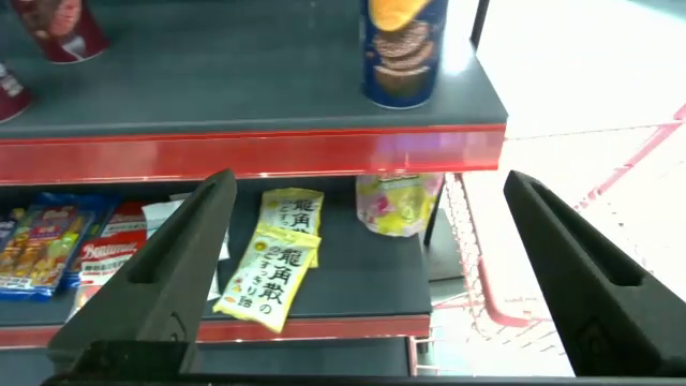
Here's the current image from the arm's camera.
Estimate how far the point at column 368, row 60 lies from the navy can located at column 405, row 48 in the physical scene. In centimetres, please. 3.3 centimeters
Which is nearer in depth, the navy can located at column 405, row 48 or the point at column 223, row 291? the navy can located at column 405, row 48
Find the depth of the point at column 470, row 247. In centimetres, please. 51.4 centimeters
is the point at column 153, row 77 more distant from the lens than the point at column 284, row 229 nope
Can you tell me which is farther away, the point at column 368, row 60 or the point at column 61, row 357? the point at column 368, row 60
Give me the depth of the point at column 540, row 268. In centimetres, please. 10.3 centimeters
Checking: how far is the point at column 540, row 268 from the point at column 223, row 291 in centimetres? 62.8 centimeters
